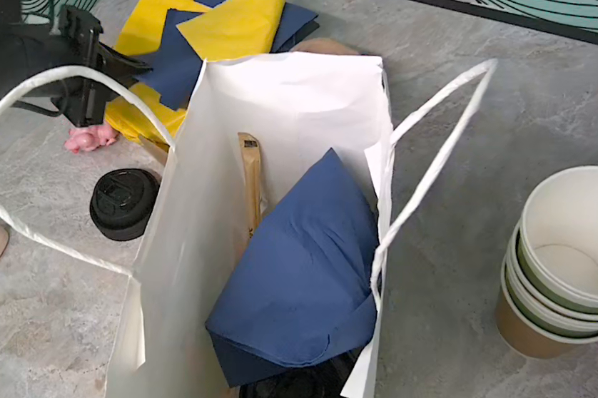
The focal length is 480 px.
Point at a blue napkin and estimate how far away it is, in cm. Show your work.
Position in the image: (302, 276)
Edge pixels: (268, 215), (325, 360)
Size in the image = sqrt((325 - 268)^2 + (360 - 215)^2) = 156 px
True size: about 9.2 cm
Distance = focal length * true size / size in the image = 480 * 9.2 / 156 = 28.3 cm
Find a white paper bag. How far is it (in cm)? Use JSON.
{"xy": [213, 208], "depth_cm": 33.3}
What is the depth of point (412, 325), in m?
0.46
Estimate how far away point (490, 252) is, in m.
0.48
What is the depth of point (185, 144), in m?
0.29
